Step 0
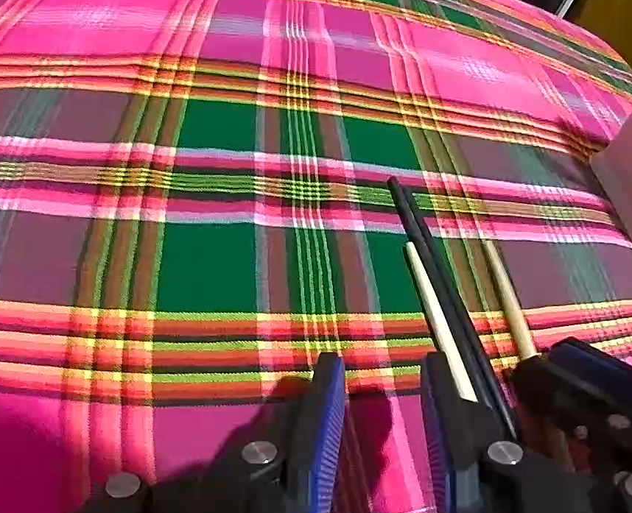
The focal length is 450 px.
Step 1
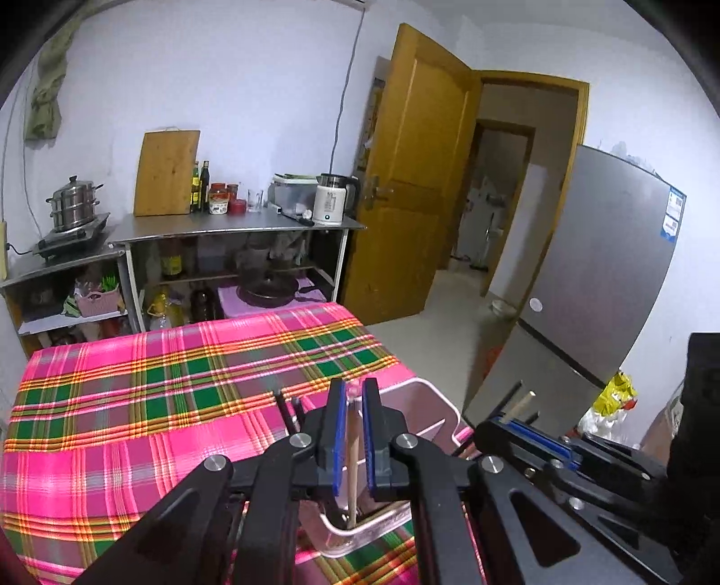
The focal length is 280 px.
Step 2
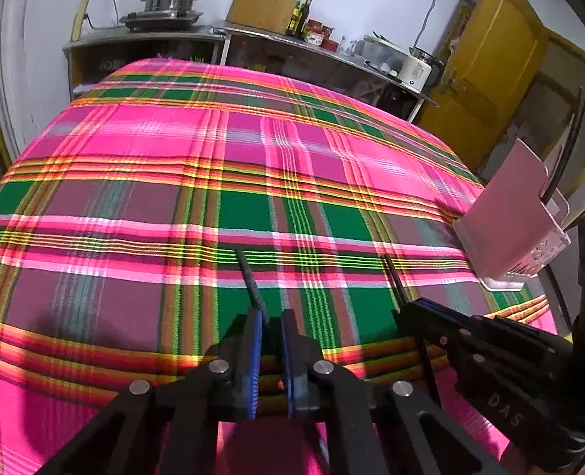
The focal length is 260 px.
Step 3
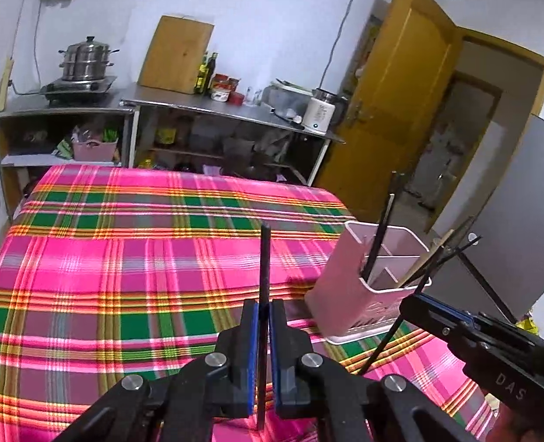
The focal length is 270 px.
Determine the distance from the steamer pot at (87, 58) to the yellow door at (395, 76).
171.5cm
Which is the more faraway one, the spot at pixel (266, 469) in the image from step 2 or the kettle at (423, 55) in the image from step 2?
the kettle at (423, 55) in the image from step 2
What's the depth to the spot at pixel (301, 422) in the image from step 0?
9.2cm
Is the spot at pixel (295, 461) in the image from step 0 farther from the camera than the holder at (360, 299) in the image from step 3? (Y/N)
N
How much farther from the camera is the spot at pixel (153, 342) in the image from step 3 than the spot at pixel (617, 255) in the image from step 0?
4.2cm
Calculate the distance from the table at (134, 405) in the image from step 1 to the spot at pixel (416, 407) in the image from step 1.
38.2cm
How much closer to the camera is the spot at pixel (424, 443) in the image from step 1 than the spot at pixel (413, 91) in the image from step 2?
96.6cm
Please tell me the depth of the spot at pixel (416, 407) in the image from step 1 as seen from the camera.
27.3cm
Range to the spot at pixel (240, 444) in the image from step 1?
29.8cm
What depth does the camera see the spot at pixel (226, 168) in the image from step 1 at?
119.7cm
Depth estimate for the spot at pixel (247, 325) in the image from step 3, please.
9.9cm
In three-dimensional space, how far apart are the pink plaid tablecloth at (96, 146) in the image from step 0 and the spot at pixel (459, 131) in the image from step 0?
19.1cm
